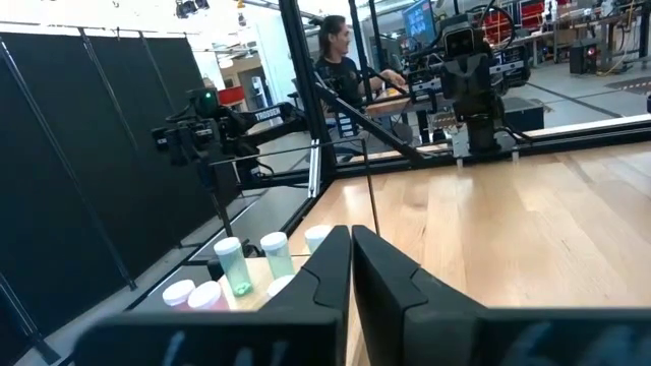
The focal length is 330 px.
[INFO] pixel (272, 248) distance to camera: 33.8 centimetres.
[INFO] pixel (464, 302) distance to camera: 6.1 centimetres.
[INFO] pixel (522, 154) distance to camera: 67.5 centimetres.
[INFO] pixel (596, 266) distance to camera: 34.1 centimetres.
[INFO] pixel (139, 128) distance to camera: 285.8 centimetres.
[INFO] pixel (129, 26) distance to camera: 305.3 centimetres.
